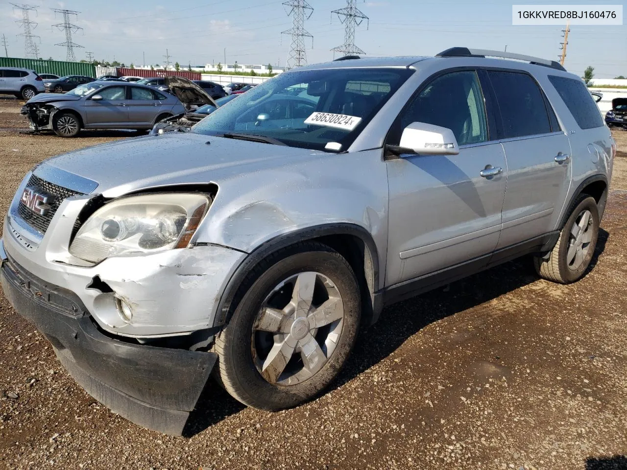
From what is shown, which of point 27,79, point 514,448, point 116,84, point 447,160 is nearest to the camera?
point 514,448

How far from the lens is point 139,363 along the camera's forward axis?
212 cm

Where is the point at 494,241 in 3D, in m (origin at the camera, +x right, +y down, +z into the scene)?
(1.23, 0.05, 3.49)

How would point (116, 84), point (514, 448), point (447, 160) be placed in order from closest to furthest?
point (514, 448), point (447, 160), point (116, 84)

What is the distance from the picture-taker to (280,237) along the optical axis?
7.38ft

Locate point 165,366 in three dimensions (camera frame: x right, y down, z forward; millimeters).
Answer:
(-618, 549, 2127)

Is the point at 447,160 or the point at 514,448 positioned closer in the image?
the point at 514,448

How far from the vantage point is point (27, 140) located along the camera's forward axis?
1299 cm

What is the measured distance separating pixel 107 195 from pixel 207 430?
3.97 feet

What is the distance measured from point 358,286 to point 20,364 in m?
1.99

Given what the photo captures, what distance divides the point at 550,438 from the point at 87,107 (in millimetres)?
14240

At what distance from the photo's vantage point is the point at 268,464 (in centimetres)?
226

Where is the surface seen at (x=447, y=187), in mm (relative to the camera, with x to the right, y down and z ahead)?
(786, -279, 2982)

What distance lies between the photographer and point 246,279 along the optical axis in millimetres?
2201

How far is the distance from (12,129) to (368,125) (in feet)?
53.5

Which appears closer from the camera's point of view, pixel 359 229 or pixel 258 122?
pixel 359 229

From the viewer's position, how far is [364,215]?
2.59 m

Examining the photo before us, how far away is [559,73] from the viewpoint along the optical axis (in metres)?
4.32

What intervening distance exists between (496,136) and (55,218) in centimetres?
269

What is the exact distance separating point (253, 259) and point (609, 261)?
15.1 feet

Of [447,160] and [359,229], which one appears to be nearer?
[359,229]

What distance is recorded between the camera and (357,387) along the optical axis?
2.85 m

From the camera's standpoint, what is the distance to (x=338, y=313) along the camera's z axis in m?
2.64
